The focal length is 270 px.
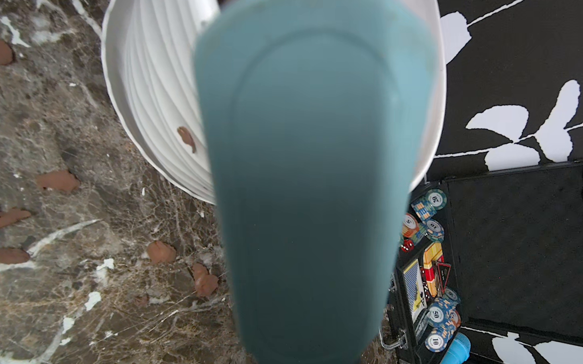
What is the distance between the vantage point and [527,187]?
1.403ft

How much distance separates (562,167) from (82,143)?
60.0 centimetres

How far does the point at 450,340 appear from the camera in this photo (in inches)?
19.42

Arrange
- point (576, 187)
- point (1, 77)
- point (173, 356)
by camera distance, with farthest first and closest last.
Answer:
point (576, 187), point (173, 356), point (1, 77)

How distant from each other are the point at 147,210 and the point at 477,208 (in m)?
0.54

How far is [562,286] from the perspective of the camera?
420 millimetres

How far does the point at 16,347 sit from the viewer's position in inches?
7.03

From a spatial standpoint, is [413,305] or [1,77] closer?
[1,77]

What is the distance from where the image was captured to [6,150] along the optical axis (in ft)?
0.62

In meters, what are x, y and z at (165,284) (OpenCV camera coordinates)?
(-0.109, 0.084, 0.235)

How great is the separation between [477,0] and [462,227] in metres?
0.37

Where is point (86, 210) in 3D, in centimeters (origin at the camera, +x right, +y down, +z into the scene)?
(-15.3, 2.0, 20.9)

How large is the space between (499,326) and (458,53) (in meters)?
0.51

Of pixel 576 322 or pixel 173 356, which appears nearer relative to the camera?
pixel 173 356

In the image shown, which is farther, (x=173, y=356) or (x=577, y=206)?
(x=577, y=206)

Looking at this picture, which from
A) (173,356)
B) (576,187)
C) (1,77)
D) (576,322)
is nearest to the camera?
(1,77)

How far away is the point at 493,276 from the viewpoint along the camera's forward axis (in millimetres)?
493

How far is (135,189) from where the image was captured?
22.9 cm

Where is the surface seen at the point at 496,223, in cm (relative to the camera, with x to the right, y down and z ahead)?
(37.9, 7.1, 47.0)

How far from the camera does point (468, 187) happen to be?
48.8 centimetres

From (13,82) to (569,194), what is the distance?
654mm

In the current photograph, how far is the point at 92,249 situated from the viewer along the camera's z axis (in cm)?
20.8

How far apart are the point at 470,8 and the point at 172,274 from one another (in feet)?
1.91
